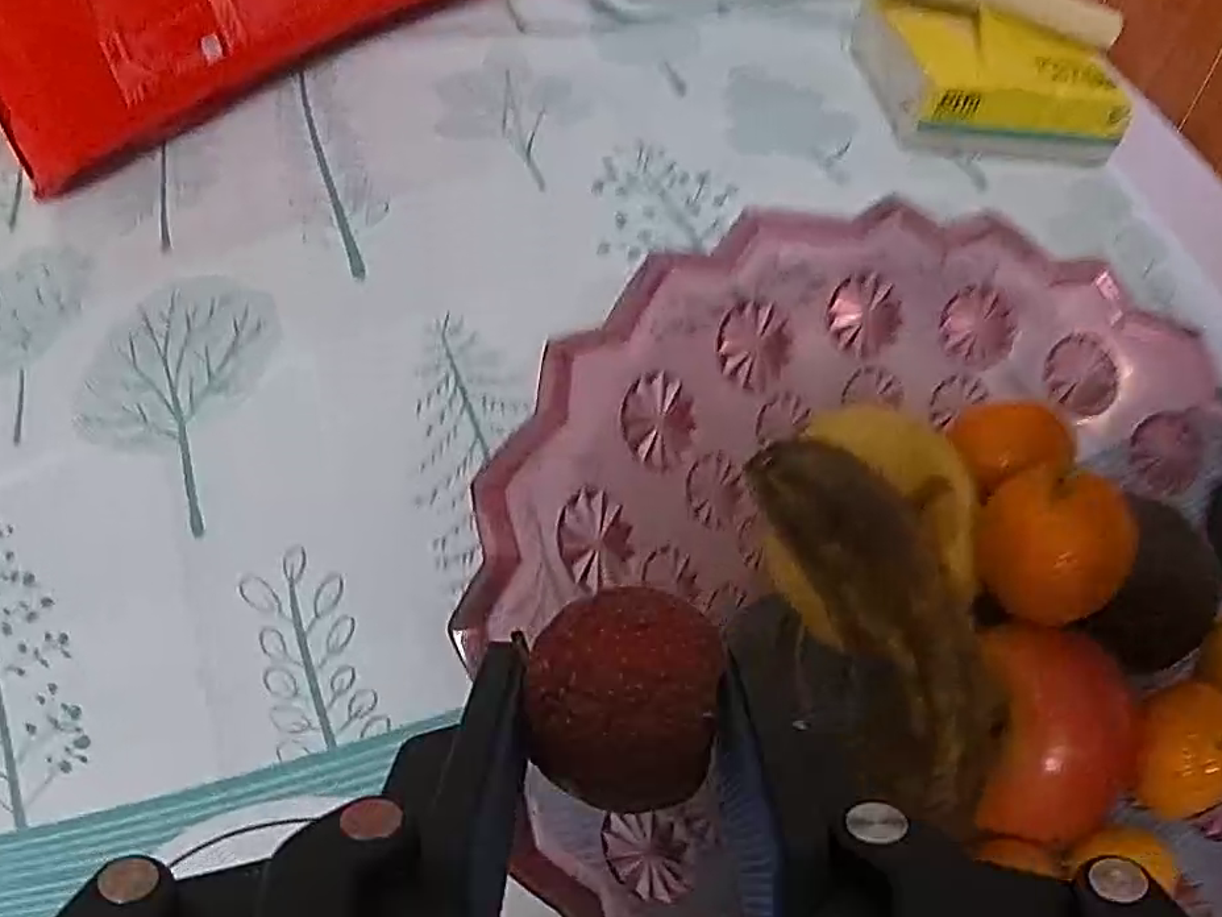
Operator: Find the true width of the dark fruit at x=624, y=668.
Robot: 2.5 centimetres.
Operator: Roughly how far is the yellow tissue box at x=982, y=79 from the dark fruit at x=624, y=668 in the actual scene?
Robot: 35.7 centimetres.
Operator: Which is closer to where the photo was taken from, the dark fruit at x=624, y=668 or the yellow tissue box at x=982, y=79?
Robot: The dark fruit.
